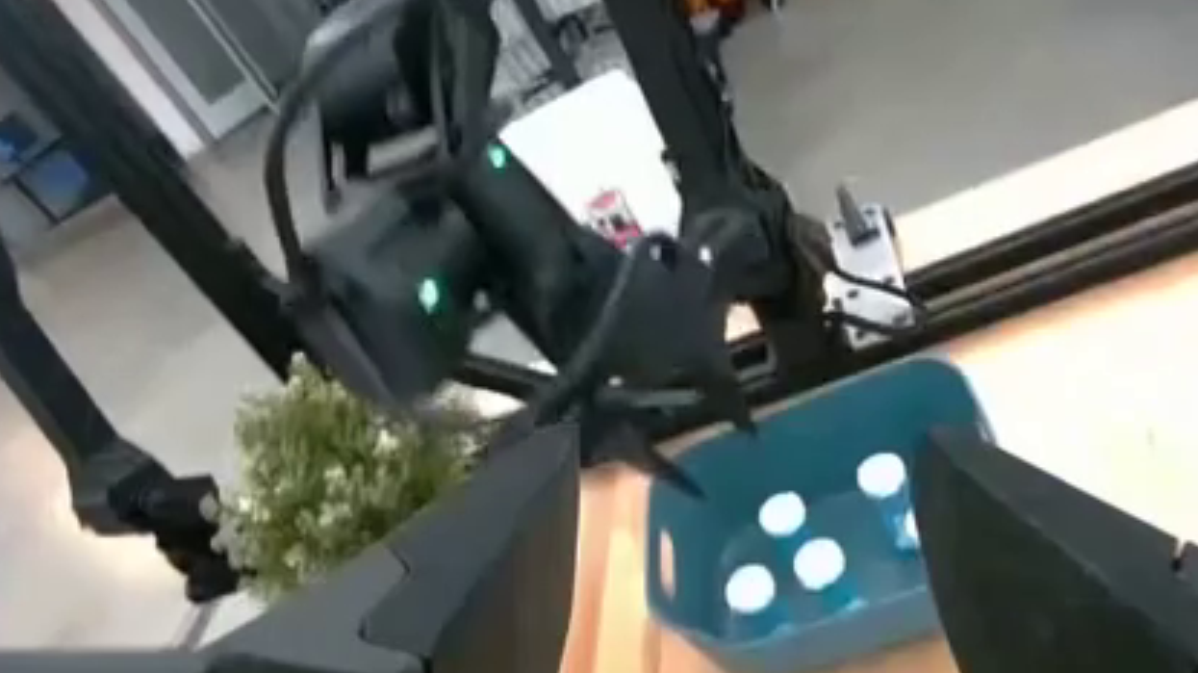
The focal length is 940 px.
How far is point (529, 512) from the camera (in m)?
0.08
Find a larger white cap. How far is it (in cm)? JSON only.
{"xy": [884, 469], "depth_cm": 52.1}
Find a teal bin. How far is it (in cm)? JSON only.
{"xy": [818, 628], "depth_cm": 48.0}
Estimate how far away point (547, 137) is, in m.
2.32
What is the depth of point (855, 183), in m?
2.66
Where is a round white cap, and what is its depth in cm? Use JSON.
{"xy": [818, 564], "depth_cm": 49.4}
